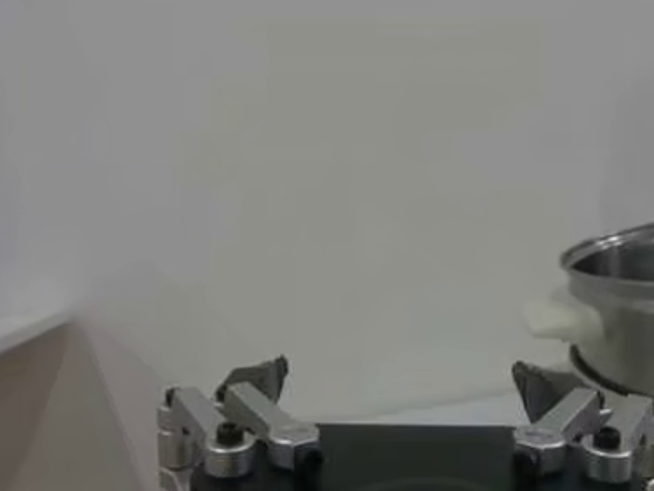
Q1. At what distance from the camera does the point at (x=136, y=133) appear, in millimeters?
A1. 757

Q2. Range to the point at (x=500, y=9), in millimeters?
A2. 686

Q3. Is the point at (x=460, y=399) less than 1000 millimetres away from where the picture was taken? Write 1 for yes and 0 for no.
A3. 1

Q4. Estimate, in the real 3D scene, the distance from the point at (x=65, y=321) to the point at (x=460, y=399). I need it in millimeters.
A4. 520

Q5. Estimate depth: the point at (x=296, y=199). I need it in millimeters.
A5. 738

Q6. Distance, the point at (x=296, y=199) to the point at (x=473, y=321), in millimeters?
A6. 274

